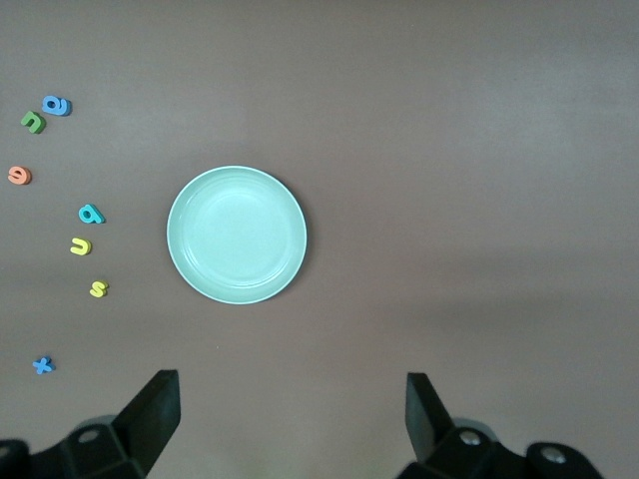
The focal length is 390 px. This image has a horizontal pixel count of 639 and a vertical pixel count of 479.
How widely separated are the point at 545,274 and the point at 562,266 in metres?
0.027

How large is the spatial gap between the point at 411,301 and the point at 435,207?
0.147 metres

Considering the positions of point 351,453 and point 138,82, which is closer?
point 138,82

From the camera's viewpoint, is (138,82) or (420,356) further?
(420,356)

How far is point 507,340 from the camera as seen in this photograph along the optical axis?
23.47 inches

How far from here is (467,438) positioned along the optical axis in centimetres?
10.3

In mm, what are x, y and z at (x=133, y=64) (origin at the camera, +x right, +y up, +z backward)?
(-263, 246, -533)

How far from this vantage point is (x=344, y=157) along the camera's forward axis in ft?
1.809

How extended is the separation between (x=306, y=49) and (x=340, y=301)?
364mm

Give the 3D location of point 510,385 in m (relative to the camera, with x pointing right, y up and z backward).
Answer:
(0.300, -0.230, -0.609)

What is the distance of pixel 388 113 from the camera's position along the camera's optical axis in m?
0.540

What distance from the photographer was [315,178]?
0.557m

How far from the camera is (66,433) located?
0.633 meters

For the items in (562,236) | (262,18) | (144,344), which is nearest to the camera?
(262,18)

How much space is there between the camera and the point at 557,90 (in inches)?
20.97

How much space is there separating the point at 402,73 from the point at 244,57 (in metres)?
0.220

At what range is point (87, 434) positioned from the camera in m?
0.106

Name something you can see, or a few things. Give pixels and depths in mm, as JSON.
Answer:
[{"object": "green plate", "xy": [237, 236], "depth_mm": 567}]
